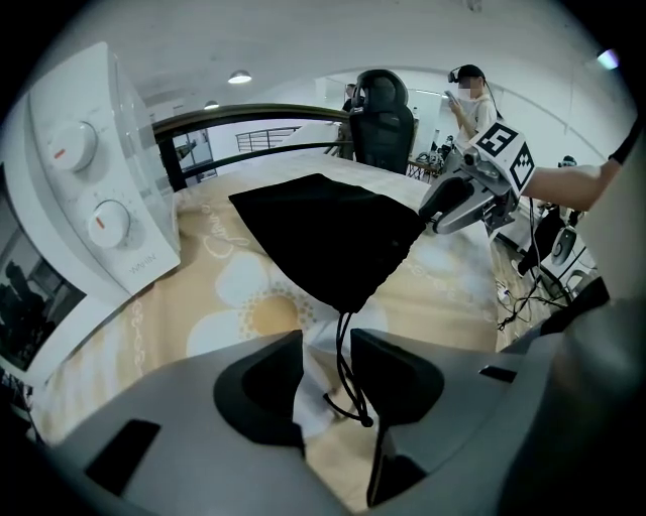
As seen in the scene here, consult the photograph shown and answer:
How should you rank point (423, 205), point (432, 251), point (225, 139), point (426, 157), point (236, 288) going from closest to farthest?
1. point (236, 288)
2. point (432, 251)
3. point (423, 205)
4. point (426, 157)
5. point (225, 139)

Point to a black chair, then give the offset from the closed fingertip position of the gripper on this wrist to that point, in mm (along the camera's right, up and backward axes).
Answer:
[384, 126], offset (220, 557, -347)

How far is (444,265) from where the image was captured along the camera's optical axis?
171mm

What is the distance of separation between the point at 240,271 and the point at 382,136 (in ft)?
2.325

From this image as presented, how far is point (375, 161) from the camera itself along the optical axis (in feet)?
2.166

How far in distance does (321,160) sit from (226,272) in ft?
2.017

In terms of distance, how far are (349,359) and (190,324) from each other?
0.471 feet

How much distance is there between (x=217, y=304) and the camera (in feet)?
0.407

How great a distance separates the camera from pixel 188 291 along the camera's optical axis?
13.0cm

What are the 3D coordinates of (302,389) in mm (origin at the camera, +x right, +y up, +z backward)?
(-15, -91, -84)

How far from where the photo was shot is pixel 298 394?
0.082 metres

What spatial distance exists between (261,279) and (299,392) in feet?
0.348

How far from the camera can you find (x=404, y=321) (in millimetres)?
121

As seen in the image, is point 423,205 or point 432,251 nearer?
point 432,251

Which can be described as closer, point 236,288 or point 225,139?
point 236,288

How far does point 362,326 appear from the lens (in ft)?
0.389

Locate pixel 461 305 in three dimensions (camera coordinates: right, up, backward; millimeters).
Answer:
(149, -53, -128)

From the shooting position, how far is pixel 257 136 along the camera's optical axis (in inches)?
164.00
